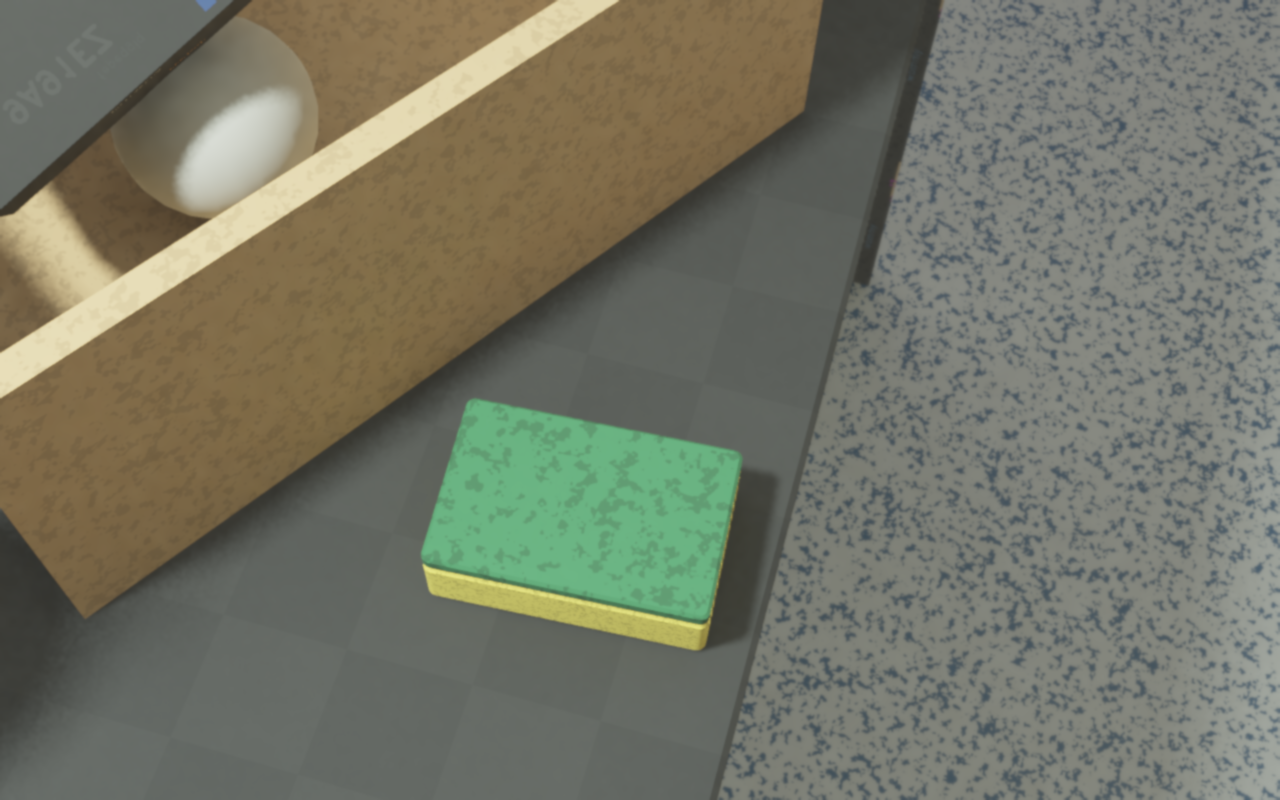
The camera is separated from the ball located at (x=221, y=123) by 507 mm.
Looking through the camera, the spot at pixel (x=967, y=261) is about 1647 mm away.
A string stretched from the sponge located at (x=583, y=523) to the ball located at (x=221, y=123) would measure 169 mm.
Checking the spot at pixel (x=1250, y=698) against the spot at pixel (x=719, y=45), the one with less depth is the spot at pixel (x=719, y=45).
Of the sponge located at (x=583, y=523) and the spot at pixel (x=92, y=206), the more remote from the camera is the spot at pixel (x=92, y=206).
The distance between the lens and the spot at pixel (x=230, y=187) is 520 mm.
